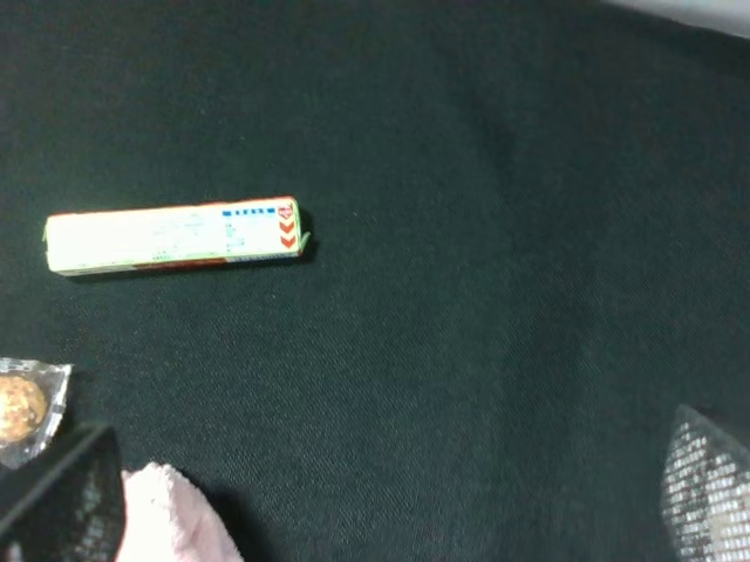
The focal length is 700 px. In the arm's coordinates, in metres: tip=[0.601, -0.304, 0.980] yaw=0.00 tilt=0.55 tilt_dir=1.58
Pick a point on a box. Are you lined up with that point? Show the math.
Box: pixel (175, 238)
Going straight down, the gripper lands at: (385, 421)
Error right in the image ≈ -0.110 m
Error up in the image ≈ 0.096 m
Image right, in the arm's axes = (cos(yaw), sin(yaw)) = (cos(0.00), sin(0.00)) = (1.000, 0.000)
Image up, in the arm's axes = (-sin(yaw), cos(yaw)) = (0.000, 1.000)
Move = error right × image right + error up × image up = -0.110 × (1.000, 0.000) + 0.096 × (0.000, 1.000) = (-0.110, 0.096) m
New position = tip + move = (0.601, -0.304) + (-0.110, 0.096) = (0.491, -0.208) m
Length of the move = √((-0.110)² + 0.096²) = 0.146 m
Lined up (within 0.02 m)? 0.146 ≥ 0.02, so no
